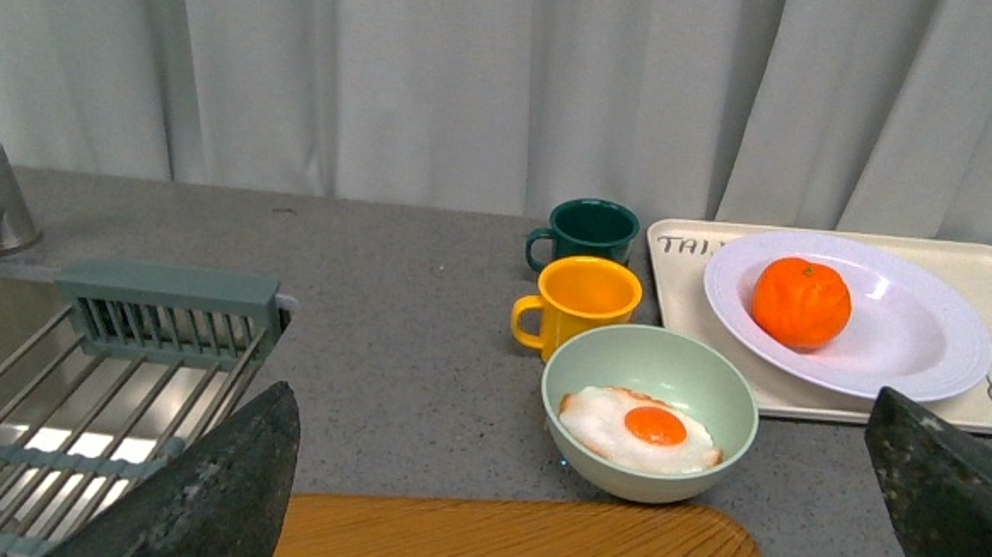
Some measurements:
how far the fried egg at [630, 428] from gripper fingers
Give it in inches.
It measures 13.8 in.

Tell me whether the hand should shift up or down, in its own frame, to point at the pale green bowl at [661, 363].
The gripper should go down.

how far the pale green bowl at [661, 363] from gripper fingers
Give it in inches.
It measures 15.4 in.

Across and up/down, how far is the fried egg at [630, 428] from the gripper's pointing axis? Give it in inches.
It's 2.5 in to the right and 9.2 in down.

